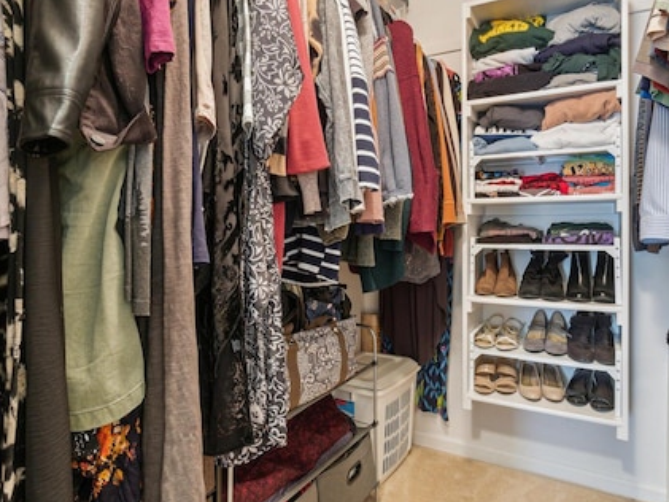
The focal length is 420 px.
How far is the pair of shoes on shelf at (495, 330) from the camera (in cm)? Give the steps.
Edge pixels: (474, 332), (522, 332)
Real size across the line of sight: about 20.7 cm
Apparent size = 522 - 474 = 48 px
Distance = focal length * real size / apparent size = 420 * 20.7 / 48 = 181.1 cm
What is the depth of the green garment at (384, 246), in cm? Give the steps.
Edge pixels: (410, 204), (362, 290)
Real size across the line of sight: about 33.5 cm
Apparent size = sqrt((410 - 362)^2 + (290 - 204)^2) = 98 px
Distance = focal length * real size / apparent size = 420 * 33.5 / 98 = 143.6 cm
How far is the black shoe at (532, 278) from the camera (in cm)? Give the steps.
Edge pixels: (536, 251), (528, 298)
Real size across the line of sight: about 19.8 cm
Apparent size = sqrt((536 - 528)^2 + (298 - 251)^2) = 48 px
Distance = focal length * real size / apparent size = 420 * 19.8 / 48 = 173.2 cm
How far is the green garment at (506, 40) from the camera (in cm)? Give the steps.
Edge pixels: (468, 44), (551, 30)
Real size across the line of sight: about 35.4 cm
Apparent size = sqrt((551 - 468)^2 + (44 - 30)^2) = 84 px
Distance = focal length * real size / apparent size = 420 * 35.4 / 84 = 177.0 cm
